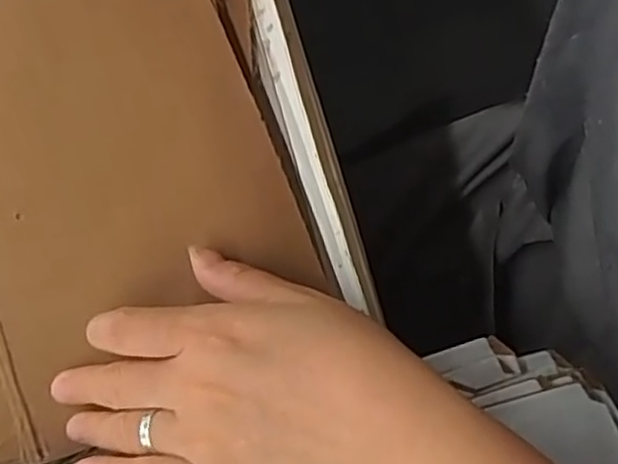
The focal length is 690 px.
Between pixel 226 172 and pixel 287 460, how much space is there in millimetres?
134

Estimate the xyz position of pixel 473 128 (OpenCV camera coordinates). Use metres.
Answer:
(0.115, -0.072, 0.474)

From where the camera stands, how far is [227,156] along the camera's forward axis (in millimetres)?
310

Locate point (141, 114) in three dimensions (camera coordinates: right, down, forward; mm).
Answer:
(-75, -53, 315)

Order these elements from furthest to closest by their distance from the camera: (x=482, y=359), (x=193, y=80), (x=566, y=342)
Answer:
(x=566, y=342), (x=193, y=80), (x=482, y=359)

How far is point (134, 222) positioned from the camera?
1.008 ft

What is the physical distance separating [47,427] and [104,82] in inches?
5.97

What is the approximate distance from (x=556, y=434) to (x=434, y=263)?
196mm

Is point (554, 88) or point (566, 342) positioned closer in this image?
point (554, 88)

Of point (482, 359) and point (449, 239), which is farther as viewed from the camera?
point (449, 239)

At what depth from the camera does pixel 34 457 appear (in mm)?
291

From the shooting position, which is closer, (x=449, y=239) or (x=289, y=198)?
(x=289, y=198)

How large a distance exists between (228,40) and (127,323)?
0.455 ft

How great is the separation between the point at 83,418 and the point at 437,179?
0.929 feet

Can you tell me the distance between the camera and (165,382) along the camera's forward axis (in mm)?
251

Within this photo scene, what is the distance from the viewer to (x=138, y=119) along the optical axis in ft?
1.033

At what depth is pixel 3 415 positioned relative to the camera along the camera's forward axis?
0.295 meters

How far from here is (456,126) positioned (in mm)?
485

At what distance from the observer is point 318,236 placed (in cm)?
30.3

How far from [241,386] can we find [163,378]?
0.111 ft

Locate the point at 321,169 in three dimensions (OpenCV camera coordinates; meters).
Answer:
(0.006, -0.029, 0.317)

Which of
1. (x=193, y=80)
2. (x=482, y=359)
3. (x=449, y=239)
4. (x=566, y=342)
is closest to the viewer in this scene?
(x=482, y=359)

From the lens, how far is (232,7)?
0.320m
